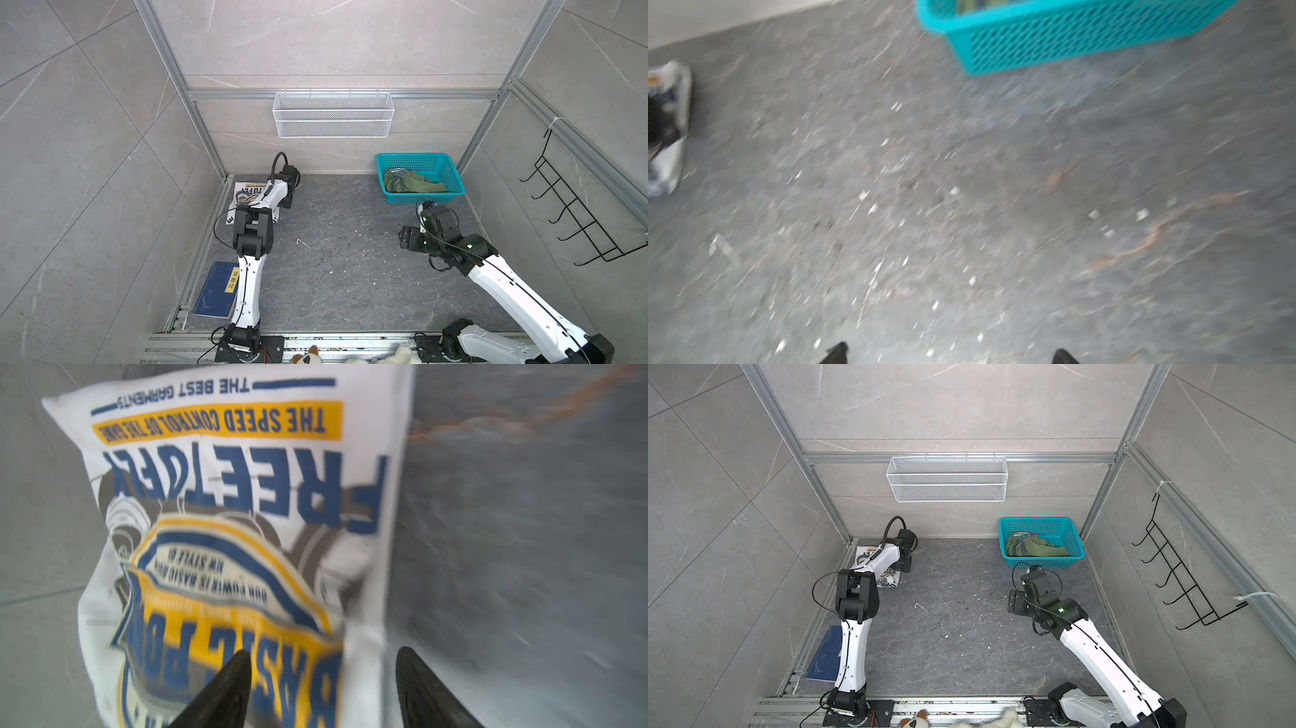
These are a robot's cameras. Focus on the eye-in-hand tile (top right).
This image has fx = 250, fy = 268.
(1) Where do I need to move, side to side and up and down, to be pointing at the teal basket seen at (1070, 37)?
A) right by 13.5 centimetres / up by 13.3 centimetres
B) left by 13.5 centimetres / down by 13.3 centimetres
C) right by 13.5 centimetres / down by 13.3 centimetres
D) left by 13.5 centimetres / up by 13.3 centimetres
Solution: A
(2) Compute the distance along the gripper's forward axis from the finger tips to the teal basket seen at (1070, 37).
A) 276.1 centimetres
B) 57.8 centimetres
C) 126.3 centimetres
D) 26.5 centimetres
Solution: D
